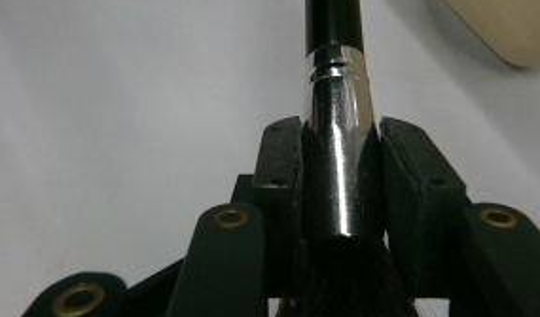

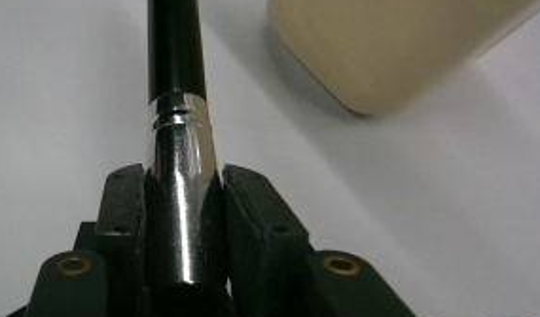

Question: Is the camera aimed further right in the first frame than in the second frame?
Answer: No

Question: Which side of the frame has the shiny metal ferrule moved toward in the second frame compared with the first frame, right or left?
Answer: Left

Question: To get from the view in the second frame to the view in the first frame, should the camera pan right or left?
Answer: Left

